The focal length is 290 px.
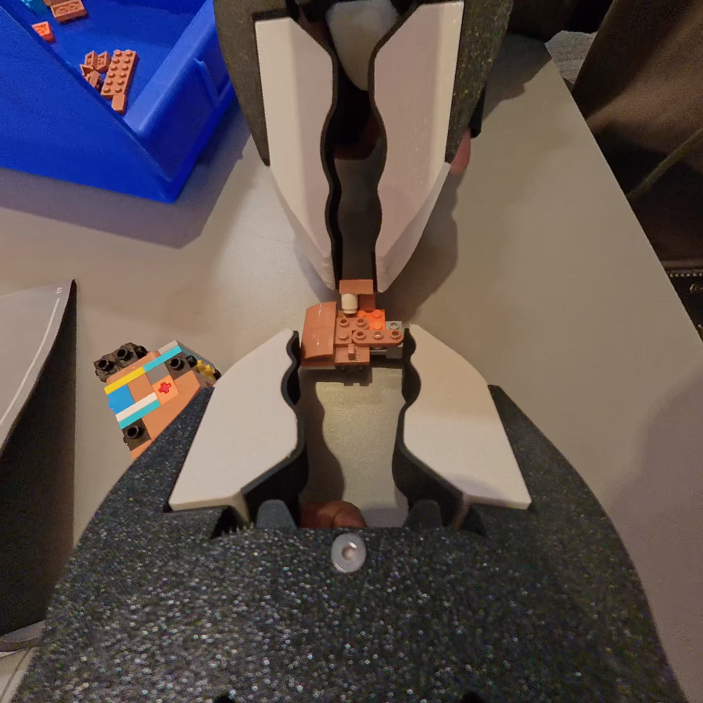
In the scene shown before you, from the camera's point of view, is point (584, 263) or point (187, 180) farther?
point (187, 180)

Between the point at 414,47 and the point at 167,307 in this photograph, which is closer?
the point at 414,47

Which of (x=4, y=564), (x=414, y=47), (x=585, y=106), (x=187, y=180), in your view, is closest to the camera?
(x=414, y=47)

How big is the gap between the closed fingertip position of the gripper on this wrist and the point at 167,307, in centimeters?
10.6

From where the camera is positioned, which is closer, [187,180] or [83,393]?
[83,393]

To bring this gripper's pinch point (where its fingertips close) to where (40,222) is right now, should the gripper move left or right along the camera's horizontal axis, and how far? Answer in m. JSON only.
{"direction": "left", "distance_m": 0.193}

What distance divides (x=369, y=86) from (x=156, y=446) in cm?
12.7

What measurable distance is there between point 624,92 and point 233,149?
262 mm

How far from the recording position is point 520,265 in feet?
0.566

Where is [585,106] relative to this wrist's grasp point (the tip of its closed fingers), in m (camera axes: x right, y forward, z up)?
(0.174, 0.075, 0.172)

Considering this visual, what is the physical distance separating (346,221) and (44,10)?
1.085 ft

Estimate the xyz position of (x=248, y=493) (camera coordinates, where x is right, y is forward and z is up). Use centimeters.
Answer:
(-2.2, 6.4, -3.0)

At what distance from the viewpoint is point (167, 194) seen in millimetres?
178

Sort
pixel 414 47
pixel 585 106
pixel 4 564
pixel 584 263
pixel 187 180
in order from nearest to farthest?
pixel 414 47 → pixel 4 564 → pixel 584 263 → pixel 187 180 → pixel 585 106

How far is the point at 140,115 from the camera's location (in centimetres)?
13.9

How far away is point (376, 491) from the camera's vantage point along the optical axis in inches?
5.32

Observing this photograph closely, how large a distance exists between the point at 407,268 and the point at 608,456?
13.6 centimetres

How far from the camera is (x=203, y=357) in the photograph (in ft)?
0.512

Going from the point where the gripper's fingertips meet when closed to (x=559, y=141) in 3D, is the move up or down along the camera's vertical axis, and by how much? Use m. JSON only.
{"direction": "up", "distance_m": 0.135}

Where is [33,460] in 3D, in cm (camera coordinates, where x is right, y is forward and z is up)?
(-15.1, 14.0, -5.1)

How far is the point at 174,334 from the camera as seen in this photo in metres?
0.160

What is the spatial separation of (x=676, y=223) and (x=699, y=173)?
26mm

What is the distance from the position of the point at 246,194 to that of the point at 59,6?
0.828 ft

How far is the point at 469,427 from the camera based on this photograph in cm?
7.8

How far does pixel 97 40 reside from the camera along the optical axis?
23.5 centimetres

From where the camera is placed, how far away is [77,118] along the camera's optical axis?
132mm

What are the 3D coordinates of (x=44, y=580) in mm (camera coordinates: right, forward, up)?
(-130, 124, -97)
